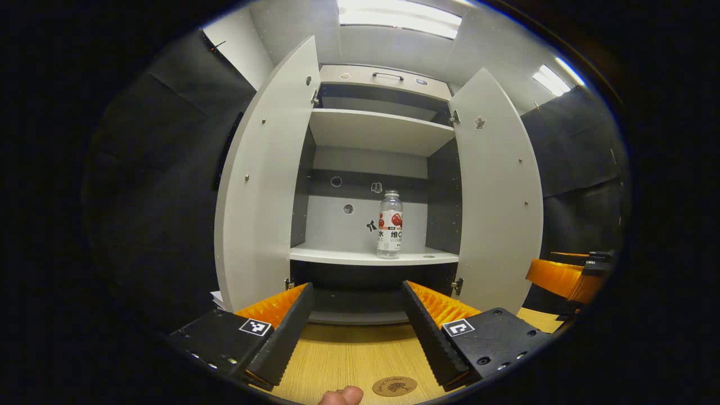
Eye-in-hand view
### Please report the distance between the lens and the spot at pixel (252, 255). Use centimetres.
Around 20.4 cm

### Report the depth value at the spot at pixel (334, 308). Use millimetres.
Around 449 mm

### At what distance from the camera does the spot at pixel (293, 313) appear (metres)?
Around 0.095 m

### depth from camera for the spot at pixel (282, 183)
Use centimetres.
Around 31.8 cm

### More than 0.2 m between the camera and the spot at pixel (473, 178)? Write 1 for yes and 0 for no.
1

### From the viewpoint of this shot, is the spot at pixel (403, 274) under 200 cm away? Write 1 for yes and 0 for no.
1

